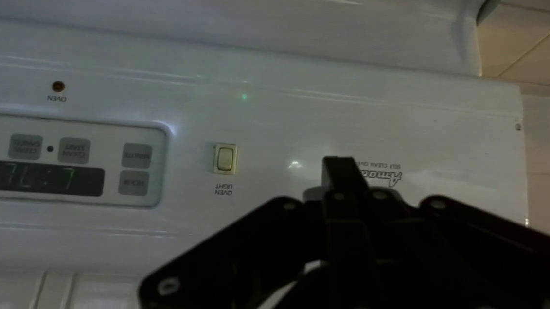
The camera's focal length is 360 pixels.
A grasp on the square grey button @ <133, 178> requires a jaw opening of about 2 centimeters.
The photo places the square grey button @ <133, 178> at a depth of 24 centimeters.
